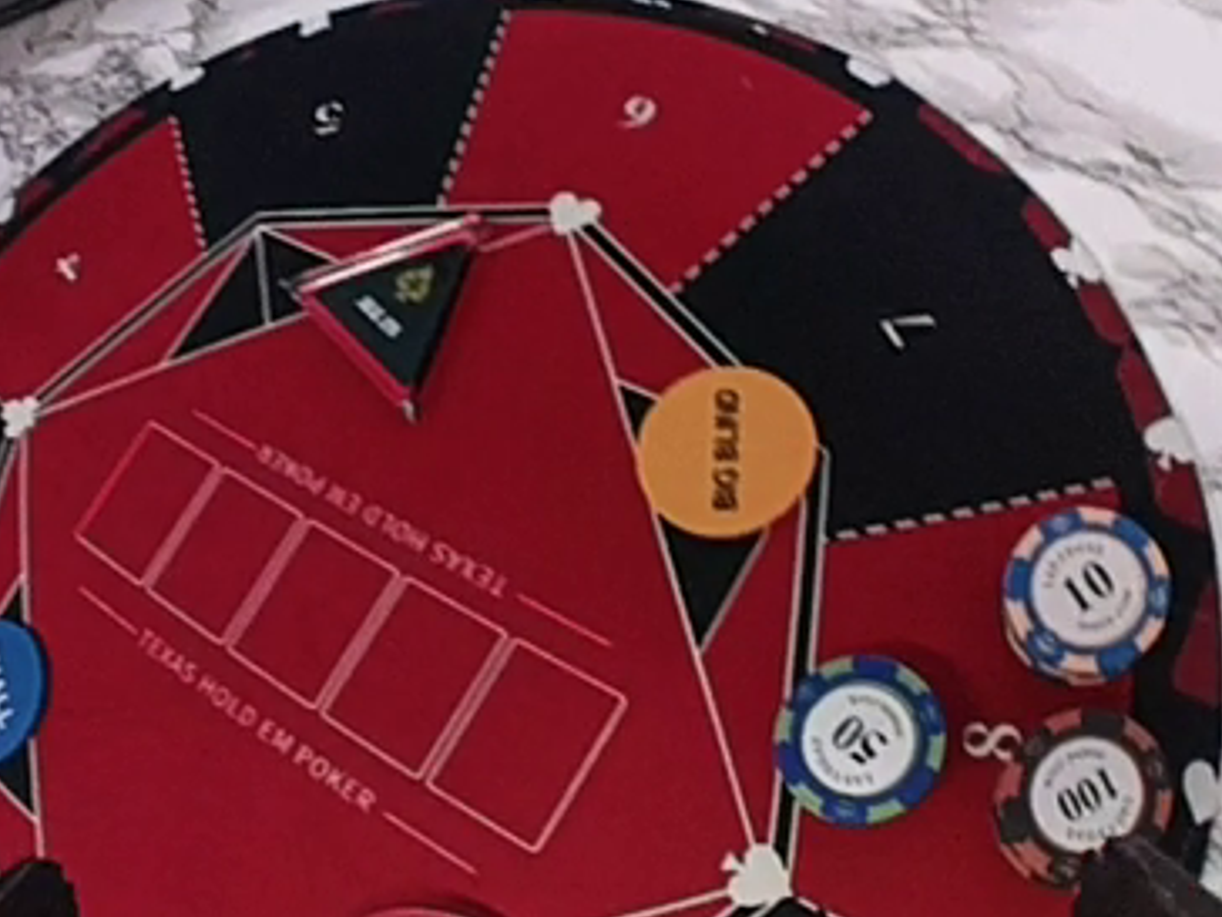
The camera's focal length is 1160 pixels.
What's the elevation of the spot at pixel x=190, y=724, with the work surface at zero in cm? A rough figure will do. Its height is 0 cm.
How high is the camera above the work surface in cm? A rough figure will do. It's 29 cm up.
